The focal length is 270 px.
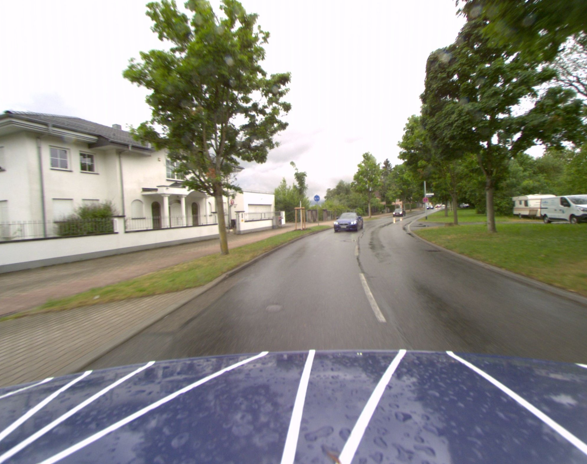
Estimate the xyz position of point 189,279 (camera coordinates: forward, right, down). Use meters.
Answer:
(7.06, -2.56, 1.17)

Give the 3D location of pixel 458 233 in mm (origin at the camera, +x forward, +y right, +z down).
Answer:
(13374, 8674, 98)

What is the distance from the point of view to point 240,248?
41.9 ft

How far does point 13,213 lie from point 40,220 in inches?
66.3

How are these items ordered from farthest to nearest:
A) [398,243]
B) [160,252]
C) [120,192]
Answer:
[120,192] → [160,252] → [398,243]

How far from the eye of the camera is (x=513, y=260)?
710 centimetres

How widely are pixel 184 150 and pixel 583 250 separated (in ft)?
42.1

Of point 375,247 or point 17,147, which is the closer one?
point 375,247

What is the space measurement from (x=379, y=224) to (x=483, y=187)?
50.1 feet

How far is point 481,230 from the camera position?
14.0 meters

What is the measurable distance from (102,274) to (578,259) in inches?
556

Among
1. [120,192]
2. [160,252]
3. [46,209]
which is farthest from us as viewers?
[120,192]

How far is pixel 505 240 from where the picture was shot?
10495mm

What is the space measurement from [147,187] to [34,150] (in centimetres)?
580

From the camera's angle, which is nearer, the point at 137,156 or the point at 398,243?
the point at 398,243

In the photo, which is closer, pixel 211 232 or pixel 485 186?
pixel 485 186

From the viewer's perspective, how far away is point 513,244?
9.28 m

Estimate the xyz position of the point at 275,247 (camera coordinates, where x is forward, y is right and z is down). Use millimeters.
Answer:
(12079, -712, 669)

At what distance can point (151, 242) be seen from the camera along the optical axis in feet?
47.0

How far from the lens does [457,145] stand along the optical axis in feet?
34.9

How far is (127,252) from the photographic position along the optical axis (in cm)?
1324

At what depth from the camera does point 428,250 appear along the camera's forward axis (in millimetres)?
10508

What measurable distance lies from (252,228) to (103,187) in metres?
9.97
